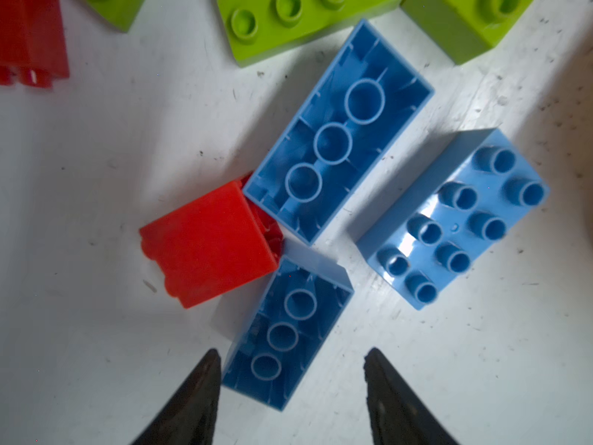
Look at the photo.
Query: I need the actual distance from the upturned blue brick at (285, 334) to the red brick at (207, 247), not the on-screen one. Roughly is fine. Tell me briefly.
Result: 5 centimetres
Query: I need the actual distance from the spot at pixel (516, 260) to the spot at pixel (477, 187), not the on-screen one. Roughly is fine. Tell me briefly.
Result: 5 centimetres
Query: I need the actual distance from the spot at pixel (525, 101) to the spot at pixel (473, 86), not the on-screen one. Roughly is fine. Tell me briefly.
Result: 2 centimetres
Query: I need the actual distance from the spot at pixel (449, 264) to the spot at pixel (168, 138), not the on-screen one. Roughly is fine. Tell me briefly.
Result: 12 centimetres
